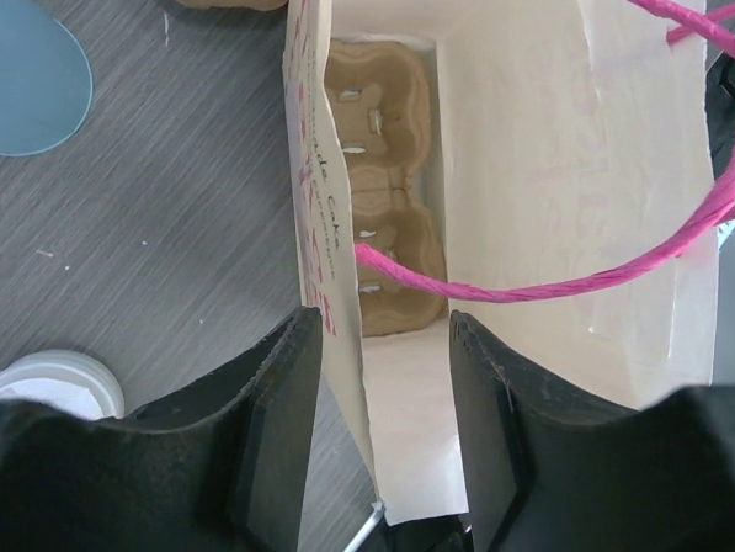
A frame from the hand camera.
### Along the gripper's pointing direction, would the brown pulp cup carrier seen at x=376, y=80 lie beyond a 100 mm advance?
Yes.

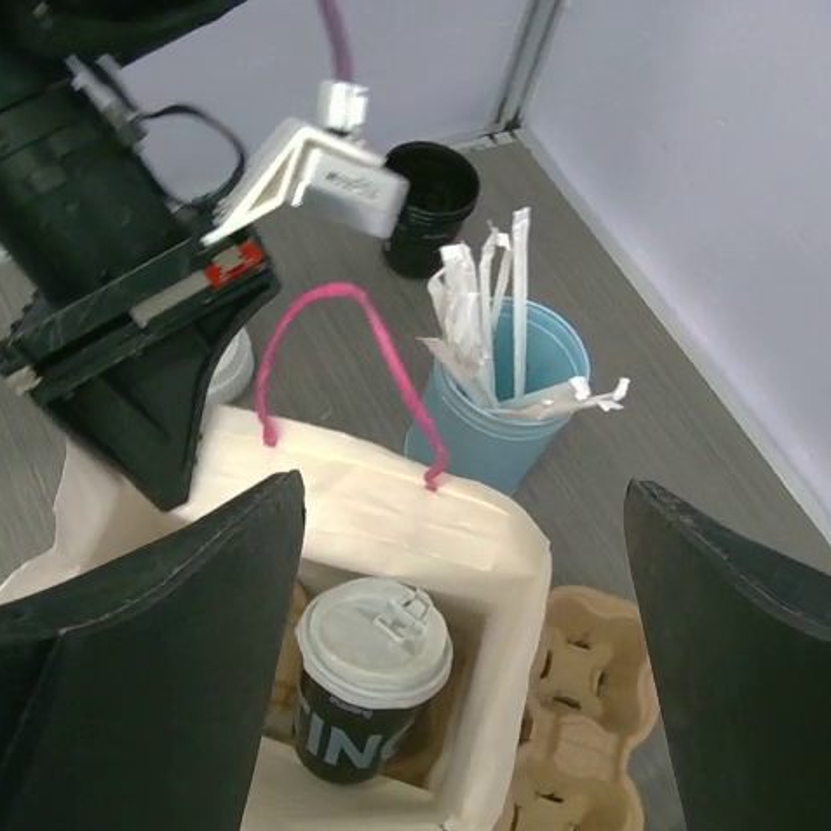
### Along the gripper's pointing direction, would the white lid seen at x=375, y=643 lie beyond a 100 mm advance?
No.

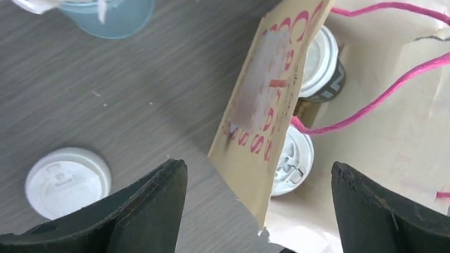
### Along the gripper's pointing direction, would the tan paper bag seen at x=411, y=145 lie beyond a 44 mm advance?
Yes.

